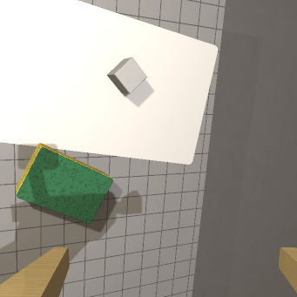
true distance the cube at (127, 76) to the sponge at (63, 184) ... 17.1 cm
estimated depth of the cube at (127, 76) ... 40.3 cm
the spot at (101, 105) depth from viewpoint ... 43.0 cm
